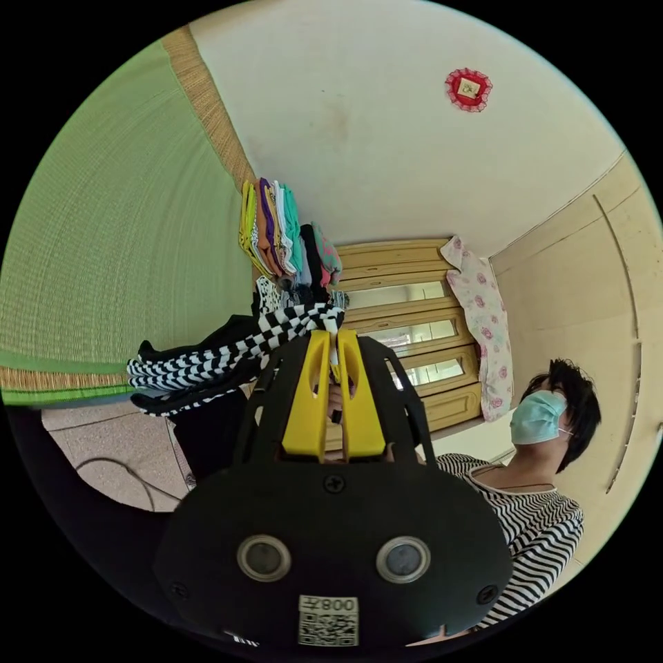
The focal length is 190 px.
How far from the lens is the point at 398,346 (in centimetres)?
176.1

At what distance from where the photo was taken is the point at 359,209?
1362 mm

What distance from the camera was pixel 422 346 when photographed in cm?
174.8

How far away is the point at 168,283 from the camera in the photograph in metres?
0.328

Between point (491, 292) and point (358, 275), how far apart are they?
153.9 cm

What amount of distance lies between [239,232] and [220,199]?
18.5 centimetres

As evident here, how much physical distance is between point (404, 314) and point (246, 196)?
157.0 cm

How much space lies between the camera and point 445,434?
63.75 inches

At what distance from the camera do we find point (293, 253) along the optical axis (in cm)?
87.6

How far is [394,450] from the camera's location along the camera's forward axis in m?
0.060

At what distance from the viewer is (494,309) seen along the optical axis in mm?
1671

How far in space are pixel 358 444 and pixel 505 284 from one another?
321.9 cm

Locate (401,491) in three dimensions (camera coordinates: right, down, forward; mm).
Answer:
(20, 45, 44)

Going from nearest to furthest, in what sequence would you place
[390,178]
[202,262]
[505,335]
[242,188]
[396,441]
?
[396,441] → [202,262] → [242,188] → [390,178] → [505,335]

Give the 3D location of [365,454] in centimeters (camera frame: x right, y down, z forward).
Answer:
(1.2, 4.2, 6.2)

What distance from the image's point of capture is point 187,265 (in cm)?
39.4

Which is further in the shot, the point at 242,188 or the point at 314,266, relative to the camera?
the point at 314,266

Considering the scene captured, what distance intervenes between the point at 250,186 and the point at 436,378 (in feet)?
6.816

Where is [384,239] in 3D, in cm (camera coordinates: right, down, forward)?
(54.3, -103.3, 187.1)

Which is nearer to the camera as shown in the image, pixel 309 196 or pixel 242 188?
pixel 242 188

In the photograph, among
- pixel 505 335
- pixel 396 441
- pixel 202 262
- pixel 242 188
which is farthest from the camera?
pixel 505 335

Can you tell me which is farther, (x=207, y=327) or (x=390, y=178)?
(x=390, y=178)

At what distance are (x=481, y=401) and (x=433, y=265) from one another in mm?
1518
